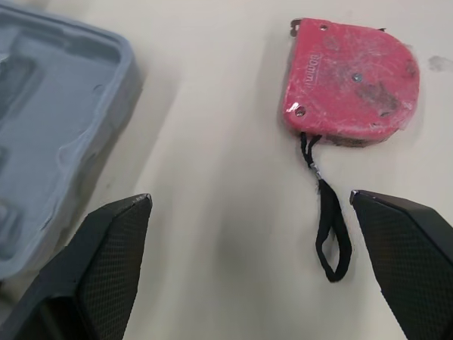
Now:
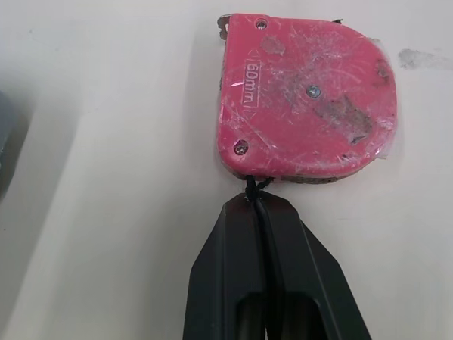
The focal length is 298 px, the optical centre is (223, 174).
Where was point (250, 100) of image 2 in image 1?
[310, 79]
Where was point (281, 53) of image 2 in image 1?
[336, 49]
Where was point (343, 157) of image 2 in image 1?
[373, 125]
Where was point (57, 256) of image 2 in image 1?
[161, 173]
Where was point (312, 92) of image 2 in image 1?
[356, 78]
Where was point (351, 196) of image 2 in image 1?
[376, 159]
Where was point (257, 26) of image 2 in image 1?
[320, 28]
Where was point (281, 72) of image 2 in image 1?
[335, 62]
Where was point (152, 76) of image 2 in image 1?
[235, 58]
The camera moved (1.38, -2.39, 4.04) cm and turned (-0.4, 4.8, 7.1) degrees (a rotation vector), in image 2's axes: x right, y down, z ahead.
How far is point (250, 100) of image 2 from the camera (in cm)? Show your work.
Match in image 1: (310, 79)
Lens distortion: small
Corrected for the turn = (310, 79) rotated by (0.4, -4.8, -7.1) degrees = (272, 70)
Disparity in y = 70 − 100 = -30 px
Pixels from centre = 70 − 174 = -104 px
Depth = (focal length × move down − pixels from centre × move ahead) / disparity = (298 × (-2.39) − (-104) × 4.04) / (-30) = (-712.22 − (-420.16)) / (-30) = -292.06 / (-30) = 9.7 cm
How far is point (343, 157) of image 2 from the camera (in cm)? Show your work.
Match in image 1: (373, 125)
Lens distortion: small
Corrected for the turn = (373, 125) rotated by (0.4, -4.8, -7.1) degrees = (336, 109)
Disparity in y = 109 − 157 = -48 px
Pixels from centre = 109 − 174 = -65 px
Depth = (focal length × move down − pixels from centre × move ahead) / disparity = (298 × (-2.39) − (-65) × 4.04) / (-48) = (-712.22 − (-262.6)) / (-48) = -449.62 / (-48) = 9.4 cm
